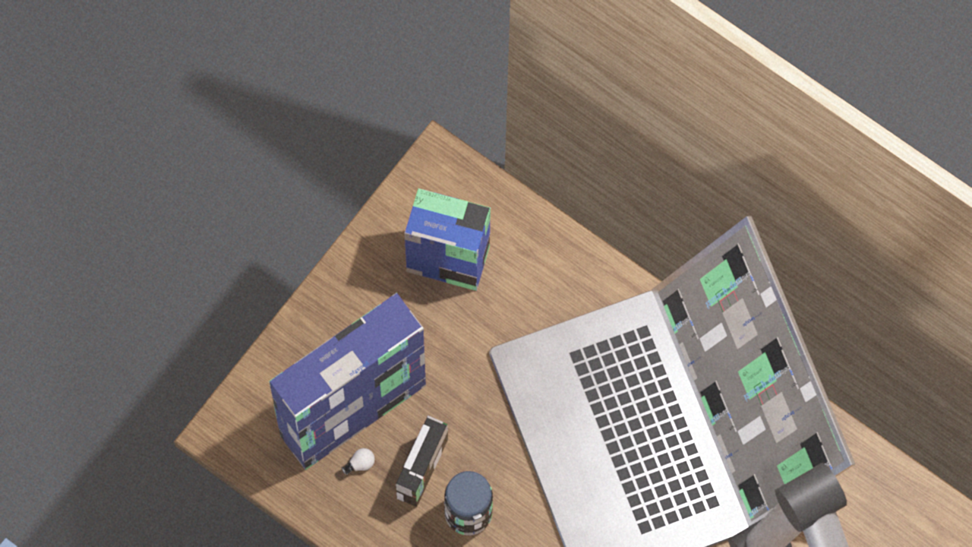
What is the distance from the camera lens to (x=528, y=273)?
4400mm

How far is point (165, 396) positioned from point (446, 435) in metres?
0.878

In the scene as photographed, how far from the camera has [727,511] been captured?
4.289m

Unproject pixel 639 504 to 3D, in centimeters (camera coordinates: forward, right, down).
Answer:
(429.0, 20.0, 30.0)

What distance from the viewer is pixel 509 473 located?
4315 millimetres

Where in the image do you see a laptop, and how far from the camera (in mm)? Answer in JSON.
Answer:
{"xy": [673, 406], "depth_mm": 4331}

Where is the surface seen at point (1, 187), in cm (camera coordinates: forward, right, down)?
(514.9, -75.8, -13.5)

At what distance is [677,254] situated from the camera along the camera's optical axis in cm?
492.0

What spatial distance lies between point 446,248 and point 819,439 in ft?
1.770

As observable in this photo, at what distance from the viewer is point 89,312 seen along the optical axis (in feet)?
16.692

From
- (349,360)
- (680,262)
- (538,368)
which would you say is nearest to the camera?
(349,360)

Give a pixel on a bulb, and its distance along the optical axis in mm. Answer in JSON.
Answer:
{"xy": [359, 461], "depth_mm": 4292}

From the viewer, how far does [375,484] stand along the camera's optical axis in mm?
4310

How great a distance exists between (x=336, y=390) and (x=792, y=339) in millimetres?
586

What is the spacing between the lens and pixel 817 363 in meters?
4.915

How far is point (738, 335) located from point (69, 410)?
1.247 meters

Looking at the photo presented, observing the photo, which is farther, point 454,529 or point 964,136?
point 964,136

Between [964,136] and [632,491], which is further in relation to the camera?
[964,136]

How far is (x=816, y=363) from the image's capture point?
491.8 centimetres
